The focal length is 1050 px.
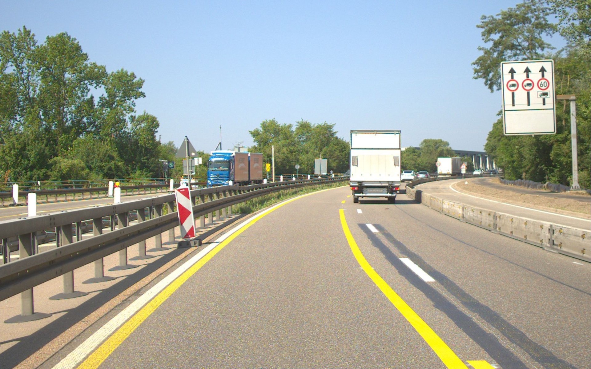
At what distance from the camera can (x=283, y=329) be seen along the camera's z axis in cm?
995

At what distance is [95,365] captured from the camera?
320 inches

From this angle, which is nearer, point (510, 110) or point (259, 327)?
point (259, 327)

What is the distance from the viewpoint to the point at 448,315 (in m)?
11.1

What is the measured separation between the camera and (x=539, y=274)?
50.8 feet

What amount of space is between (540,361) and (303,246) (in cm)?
1264

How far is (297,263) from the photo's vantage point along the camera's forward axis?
56.4ft

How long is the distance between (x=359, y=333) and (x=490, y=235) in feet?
49.7

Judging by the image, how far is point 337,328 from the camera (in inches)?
400

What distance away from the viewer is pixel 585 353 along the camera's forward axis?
874cm

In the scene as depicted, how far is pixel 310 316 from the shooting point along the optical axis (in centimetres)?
1090

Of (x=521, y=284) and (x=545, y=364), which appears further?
(x=521, y=284)

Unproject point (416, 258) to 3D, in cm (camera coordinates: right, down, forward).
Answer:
(211, 132, 1806)

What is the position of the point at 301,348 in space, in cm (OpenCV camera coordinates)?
(6, 143, 902)

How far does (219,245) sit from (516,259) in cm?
614

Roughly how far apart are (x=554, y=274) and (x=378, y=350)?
7252mm

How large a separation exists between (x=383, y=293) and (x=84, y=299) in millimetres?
3612

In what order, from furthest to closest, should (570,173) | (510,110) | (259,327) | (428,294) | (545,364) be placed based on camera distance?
(570,173) > (510,110) > (428,294) > (259,327) > (545,364)

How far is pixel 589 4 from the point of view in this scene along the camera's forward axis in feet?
208

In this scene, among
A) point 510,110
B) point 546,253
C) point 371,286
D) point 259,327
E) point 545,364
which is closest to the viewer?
point 545,364

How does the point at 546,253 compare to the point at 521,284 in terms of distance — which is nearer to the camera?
the point at 521,284

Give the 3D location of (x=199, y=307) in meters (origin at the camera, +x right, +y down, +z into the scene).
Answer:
(-1.03, 1.38, 11.61)

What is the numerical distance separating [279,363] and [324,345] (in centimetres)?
97
